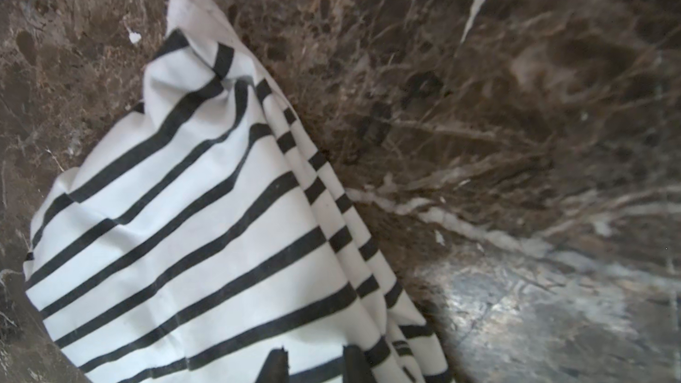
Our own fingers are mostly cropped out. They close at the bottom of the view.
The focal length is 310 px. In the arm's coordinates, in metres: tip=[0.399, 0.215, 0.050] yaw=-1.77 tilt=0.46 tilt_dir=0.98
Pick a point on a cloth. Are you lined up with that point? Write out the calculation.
Cloth: at (206, 255)
Spot straight below the gripper: (338, 324)
Gap right in the picture ≈ -0.061 m
Gap up in the picture ≈ 0.011 m
Picture right, in the arm's axes = (cos(yaw), sin(yaw)) = (cos(-1.77), sin(-1.77)) = (-0.198, -0.980)
Picture up, in the arm's axes = (-sin(yaw), cos(yaw)) = (0.980, -0.198)
Move = gap right * picture right + gap up * picture up = -0.061 * (-0.198, -0.980) + 0.011 * (0.980, -0.198) = (0.023, 0.058) m
Goal = tip + move = (0.399, 0.215) + (0.023, 0.058) = (0.422, 0.273) m
Length of the move = sqrt(0.023^2 + 0.058^2) = 0.062 m
Lined up (within 0.02 m)? 0.062 >= 0.02, so no
